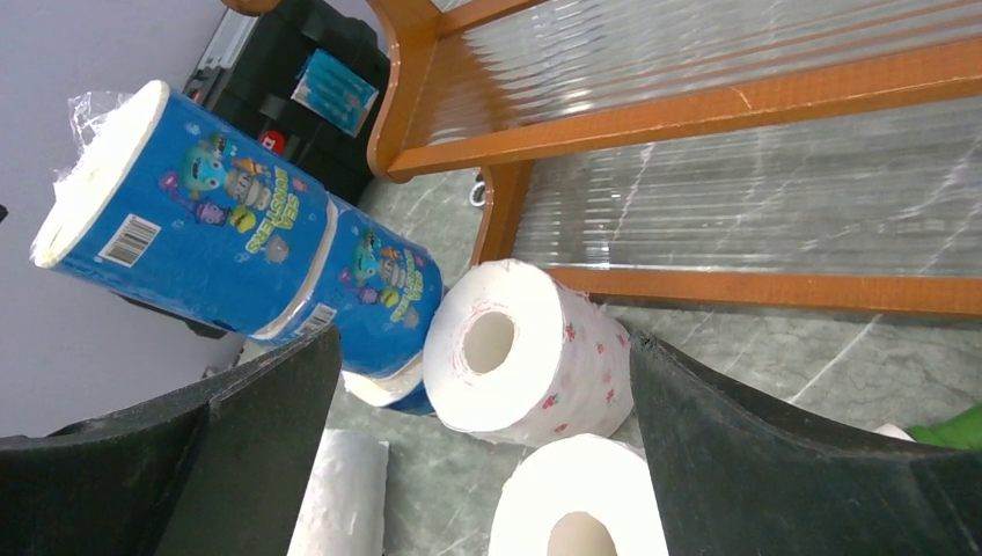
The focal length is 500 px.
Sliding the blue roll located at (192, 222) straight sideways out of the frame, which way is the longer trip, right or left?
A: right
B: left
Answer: A
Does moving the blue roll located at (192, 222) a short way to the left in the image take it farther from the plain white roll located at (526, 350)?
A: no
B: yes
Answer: B
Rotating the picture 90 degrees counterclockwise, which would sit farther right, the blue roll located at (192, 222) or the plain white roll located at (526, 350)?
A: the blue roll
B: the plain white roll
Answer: B
